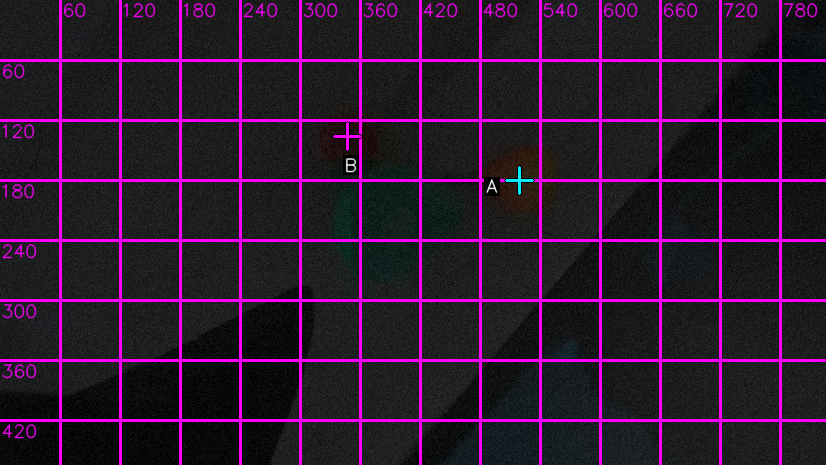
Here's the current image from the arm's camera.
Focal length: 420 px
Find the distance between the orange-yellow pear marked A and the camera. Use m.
0.197 m
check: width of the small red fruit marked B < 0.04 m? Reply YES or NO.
YES
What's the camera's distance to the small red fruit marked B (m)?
0.188 m
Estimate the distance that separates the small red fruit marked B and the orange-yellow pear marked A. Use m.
0.082 m
